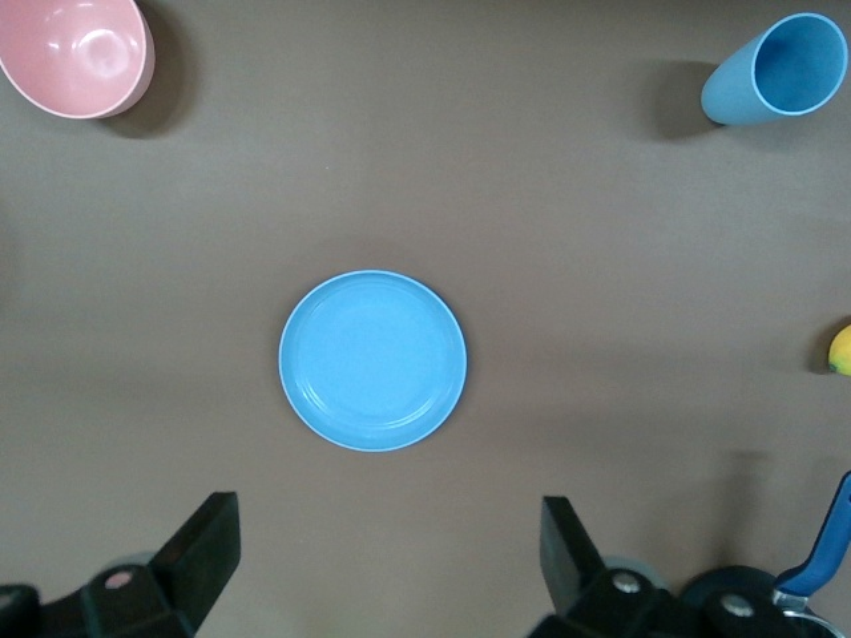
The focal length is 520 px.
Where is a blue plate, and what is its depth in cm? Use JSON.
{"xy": [374, 360], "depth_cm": 56.2}
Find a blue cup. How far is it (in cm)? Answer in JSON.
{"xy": [774, 69], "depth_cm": 49.2}
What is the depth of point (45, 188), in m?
0.53
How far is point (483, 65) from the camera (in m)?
0.51
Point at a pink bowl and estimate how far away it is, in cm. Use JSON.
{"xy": [73, 55], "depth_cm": 49.6}
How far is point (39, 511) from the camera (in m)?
0.60
